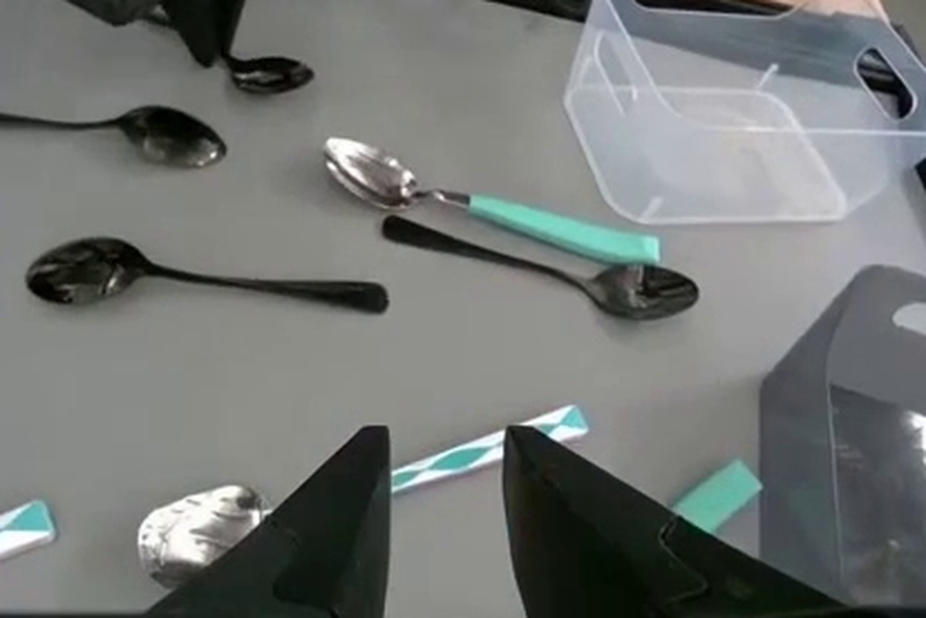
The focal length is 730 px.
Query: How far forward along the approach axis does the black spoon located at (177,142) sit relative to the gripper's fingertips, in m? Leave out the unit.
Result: 0.310
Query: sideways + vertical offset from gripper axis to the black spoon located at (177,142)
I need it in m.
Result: left: 0.128 and up: 0.017
